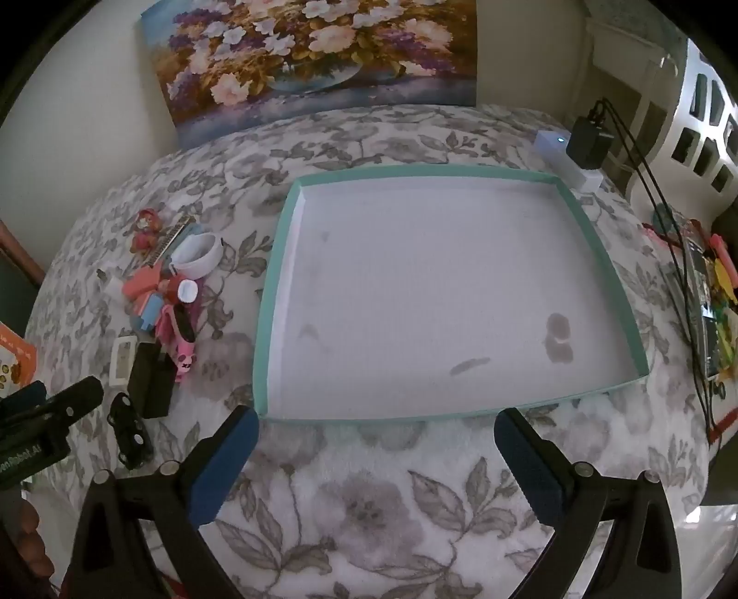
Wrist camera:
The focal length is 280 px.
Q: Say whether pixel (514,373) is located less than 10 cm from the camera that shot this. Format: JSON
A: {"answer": false}
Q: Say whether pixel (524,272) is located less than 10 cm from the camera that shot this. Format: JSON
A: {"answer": false}
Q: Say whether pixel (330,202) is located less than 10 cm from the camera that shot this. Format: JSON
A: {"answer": false}
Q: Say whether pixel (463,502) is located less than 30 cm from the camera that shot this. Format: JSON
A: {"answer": true}
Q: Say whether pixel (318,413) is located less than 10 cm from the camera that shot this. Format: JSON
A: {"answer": false}
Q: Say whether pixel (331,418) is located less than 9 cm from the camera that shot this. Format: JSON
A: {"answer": false}
